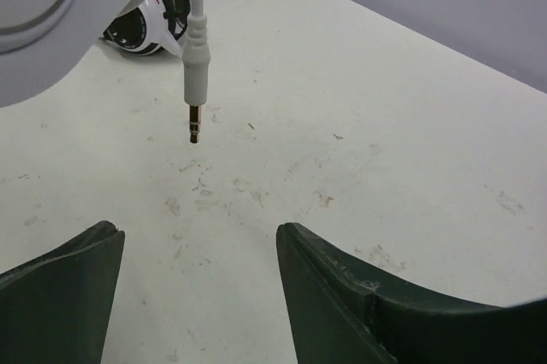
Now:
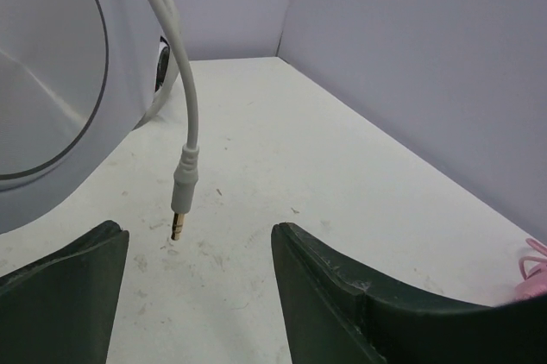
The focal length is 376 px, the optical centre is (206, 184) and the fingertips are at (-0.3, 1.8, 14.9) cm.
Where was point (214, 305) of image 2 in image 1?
[255, 242]
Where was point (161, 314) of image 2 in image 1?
[199, 256]
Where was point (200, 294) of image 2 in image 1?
[239, 232]
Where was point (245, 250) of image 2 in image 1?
[285, 183]
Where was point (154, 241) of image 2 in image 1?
[184, 183]
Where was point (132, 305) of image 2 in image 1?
[167, 249]
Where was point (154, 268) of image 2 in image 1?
[187, 210]
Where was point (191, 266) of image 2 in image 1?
[227, 205]
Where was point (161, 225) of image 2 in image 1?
[191, 166]
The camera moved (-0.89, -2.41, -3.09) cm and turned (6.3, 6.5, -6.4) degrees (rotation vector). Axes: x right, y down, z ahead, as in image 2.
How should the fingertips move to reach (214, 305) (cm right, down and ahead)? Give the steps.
In image 1: (255, 242)
Lens distortion: small
Without the rotation = (255, 242) rotated by (-6.3, -6.5, 6.4) degrees = (204, 287)
Disparity in y = 287 - 305 = -18 px
Pixels from centre = 287 - 184 = 103 px
Depth = (focal length * move down - pixels from centre * move ahead) / disparity = (376 * (-2.41) - 103 * (-3.09)) / (-18) = (-906.16 - (-318.27)) / (-18) = -587.89 / (-18) = 32.7 cm
Right of the camera = (x - centre x) * depth / focal length = (214 - 206) * 32.7 / 376 = 0.7 cm
Down from the camera = (y - centre y) * depth / focal length = (305 - 184) * 32.7 / 376 = 10.5 cm
From the fingertips = (right, down, depth) - fingertips = (0.7, 10.5, 32.7) - (-0.3, 1.8, 14.9) = (1.0, 8.7, 17.8) cm
Would the fingertips close on that exact spot? no
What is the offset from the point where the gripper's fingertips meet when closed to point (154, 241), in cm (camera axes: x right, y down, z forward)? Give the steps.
In image 1: (184, 183)
Lens distortion: small
Without the rotation = (184, 183) rotated by (-6.3, -6.5, 6.4) degrees = (138, 220)
Disparity in y = 220 - 241 = -21 px
Pixels from centre = 220 - 184 = 36 px
Depth = (focal length * move down - pixels from centre * move ahead) / disparity = (376 * (-2.41) - 36 * (-3.09)) / (-21) = (-906.16 - (-111.24)) / (-21) = -794.92 / (-21) = 37.9 cm
Right of the camera = (x - centre x) * depth / focal length = (154 - 206) * 37.9 / 376 = -5.2 cm
Down from the camera = (y - centre y) * depth / focal length = (241 - 184) * 37.9 / 376 = 5.7 cm
From the fingertips = (right, down, depth) - fingertips = (-5.2, 5.7, 37.9) - (-0.3, 1.8, 14.9) = (-4.9, 3.9, 23.0) cm
Would the fingertips close on that exact spot? no
